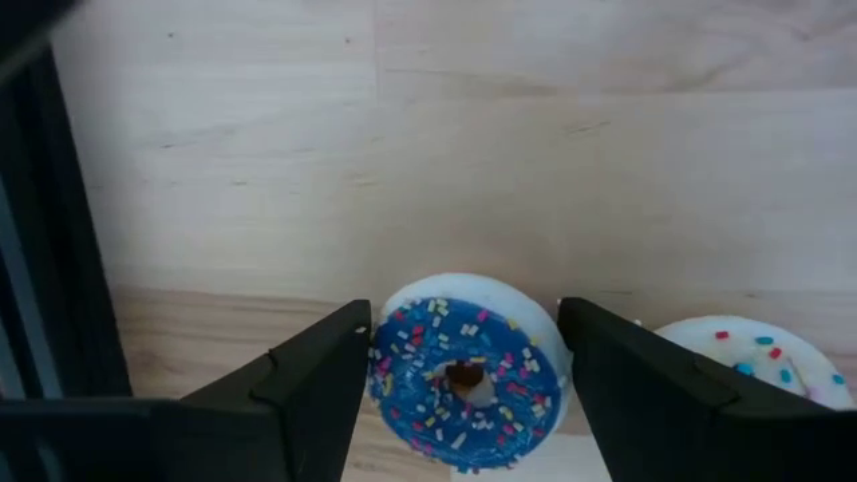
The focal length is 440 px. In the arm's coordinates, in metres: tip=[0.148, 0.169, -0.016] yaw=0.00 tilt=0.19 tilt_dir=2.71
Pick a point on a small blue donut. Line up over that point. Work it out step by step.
Small blue donut: at (466, 380)
Where the gripper would land: (471, 321)
Gap right in the image ≈ 0.000 m
Gap up in the image ≈ -0.011 m
Image right, in the arm's axes = (cos(yaw), sin(yaw)) = (cos(0.00), sin(0.00)) = (1.000, 0.000)
Image up, in the arm's axes = (-sin(yaw), cos(yaw)) = (0.000, 1.000)
Move = gap right × image right + gap up × image up = 0.000 × (1.000, 0.000) + (-0.011) × (0.000, 1.000) = (0.000, -0.011) m
New position = tip + move = (0.148, 0.169) + (0.000, -0.011) = (0.148, 0.158) m
Distance to move = √(0.000² + (-0.011)²) = 0.011 m
Lined up already (within 0.02 m)? 0.011 < 0.02, so yes
